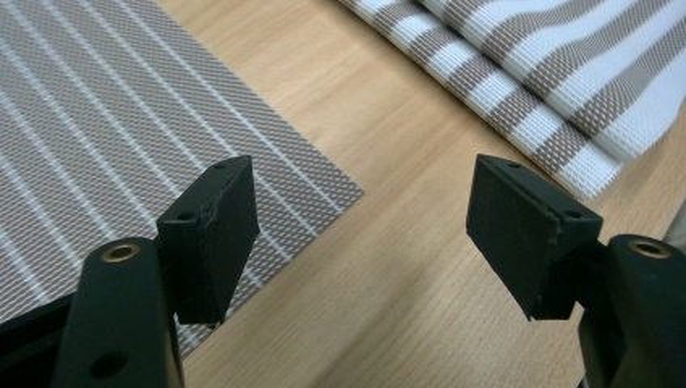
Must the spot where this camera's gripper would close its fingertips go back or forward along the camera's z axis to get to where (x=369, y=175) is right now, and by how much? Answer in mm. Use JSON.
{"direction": "forward", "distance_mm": 31}

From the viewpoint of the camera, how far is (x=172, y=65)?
15.4 cm

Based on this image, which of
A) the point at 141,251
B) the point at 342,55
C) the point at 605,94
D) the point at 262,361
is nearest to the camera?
the point at 141,251

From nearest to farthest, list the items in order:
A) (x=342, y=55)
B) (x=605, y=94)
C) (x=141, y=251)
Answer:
(x=141, y=251)
(x=605, y=94)
(x=342, y=55)

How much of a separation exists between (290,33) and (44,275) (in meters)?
0.138

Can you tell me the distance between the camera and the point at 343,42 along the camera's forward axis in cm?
16.8

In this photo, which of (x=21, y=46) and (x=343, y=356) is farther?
(x=21, y=46)

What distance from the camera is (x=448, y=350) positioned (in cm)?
11.5

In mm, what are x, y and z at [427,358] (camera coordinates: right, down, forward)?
(27, 53, 113)

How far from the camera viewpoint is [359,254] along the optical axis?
0.126 meters

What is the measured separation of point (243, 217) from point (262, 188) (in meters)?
0.042

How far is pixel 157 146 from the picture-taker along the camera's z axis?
137 mm

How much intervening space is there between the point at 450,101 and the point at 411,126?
0.079 feet

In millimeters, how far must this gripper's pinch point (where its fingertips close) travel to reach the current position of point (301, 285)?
42

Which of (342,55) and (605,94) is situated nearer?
(605,94)

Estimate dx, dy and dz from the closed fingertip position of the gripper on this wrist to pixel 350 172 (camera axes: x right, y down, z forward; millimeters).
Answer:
(-2, -4, 31)

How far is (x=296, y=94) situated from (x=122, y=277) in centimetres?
11.0

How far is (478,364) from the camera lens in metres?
0.113

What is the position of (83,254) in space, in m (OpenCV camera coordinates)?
(-0.088, 0.020, 0.118)

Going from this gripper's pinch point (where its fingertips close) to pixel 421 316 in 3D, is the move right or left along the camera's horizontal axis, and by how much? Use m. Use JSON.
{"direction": "right", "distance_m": 0.022}

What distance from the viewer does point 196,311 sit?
0.075 metres

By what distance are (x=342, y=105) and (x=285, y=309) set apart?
0.284 ft

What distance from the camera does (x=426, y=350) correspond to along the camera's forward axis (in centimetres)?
11.4

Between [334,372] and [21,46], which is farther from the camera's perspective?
[21,46]

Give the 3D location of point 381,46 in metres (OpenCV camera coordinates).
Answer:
(0.018, -0.072, 0.169)

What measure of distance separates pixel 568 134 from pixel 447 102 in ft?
0.163

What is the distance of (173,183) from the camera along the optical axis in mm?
131
